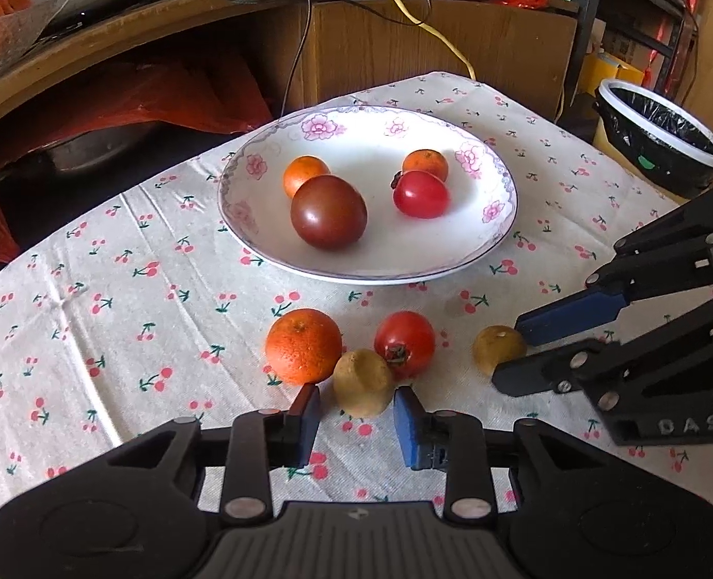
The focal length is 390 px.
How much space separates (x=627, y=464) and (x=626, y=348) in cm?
5.7

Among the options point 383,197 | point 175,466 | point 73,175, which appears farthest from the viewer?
point 73,175

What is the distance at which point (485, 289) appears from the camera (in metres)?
0.21

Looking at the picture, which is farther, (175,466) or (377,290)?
(377,290)

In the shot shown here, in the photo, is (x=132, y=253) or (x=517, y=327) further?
(x=132, y=253)

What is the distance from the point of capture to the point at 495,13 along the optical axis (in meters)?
0.36

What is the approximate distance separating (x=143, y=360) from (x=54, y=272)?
0.12m

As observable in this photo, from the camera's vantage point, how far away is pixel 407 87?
0.36m

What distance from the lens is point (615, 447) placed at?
14.8 cm

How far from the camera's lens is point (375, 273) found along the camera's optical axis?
0.20m

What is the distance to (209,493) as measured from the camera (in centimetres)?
13.7

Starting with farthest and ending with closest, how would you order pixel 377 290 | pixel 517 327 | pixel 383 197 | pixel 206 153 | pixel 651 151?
pixel 651 151
pixel 206 153
pixel 383 197
pixel 377 290
pixel 517 327

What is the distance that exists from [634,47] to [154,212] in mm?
1328

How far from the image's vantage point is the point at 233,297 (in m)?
0.20

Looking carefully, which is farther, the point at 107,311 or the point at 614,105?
the point at 614,105

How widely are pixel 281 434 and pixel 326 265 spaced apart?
0.374 ft

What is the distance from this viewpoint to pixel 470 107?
35.2cm

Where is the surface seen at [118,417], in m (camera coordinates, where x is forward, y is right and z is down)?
(0.154, -0.117, 0.061)

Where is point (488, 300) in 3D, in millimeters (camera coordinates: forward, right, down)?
(208, 74, 6)

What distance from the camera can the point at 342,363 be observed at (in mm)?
155

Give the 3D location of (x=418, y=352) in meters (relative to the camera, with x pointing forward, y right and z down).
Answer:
(0.165, 0.027, 0.027)

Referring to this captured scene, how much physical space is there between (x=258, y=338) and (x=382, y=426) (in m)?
0.08

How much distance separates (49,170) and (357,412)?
0.40 m
